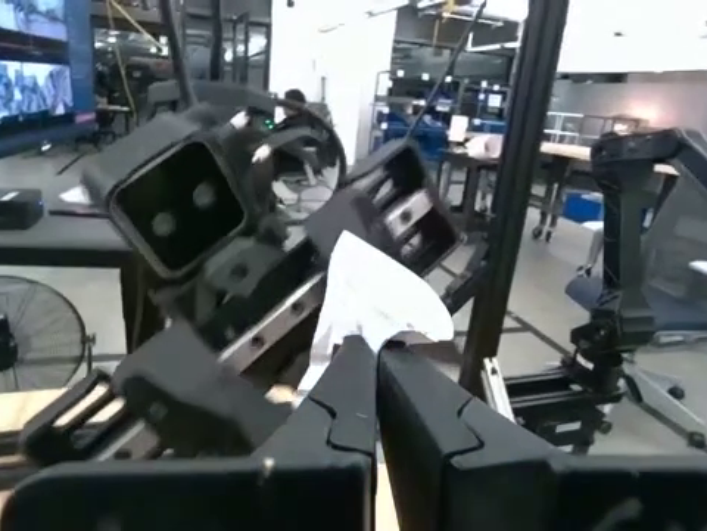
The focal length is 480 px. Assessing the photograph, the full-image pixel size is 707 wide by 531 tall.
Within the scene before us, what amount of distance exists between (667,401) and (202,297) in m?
2.53

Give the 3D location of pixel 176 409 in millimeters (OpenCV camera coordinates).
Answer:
(-57, 46, 150)

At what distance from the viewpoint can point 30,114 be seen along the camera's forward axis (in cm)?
90.8

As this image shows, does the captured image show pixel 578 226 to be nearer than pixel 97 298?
No

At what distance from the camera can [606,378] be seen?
74.7 cm

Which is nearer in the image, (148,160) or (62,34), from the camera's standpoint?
(148,160)

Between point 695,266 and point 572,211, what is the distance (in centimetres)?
246.6

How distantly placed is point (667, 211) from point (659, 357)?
1.00 m

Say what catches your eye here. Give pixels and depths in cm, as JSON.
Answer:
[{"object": "white packet", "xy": [374, 301], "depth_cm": 11.6}]

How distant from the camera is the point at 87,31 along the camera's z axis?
1161 millimetres

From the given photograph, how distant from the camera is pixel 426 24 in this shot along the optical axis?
5156 millimetres

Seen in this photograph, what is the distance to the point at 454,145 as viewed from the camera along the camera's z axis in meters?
4.84

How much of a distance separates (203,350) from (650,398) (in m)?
2.58

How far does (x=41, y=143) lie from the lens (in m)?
0.96

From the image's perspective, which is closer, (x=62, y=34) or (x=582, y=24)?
(x=62, y=34)

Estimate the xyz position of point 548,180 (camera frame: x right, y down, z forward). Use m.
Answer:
(1.675, -0.730, 4.218)

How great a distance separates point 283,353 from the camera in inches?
7.89

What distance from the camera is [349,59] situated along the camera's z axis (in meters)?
5.05
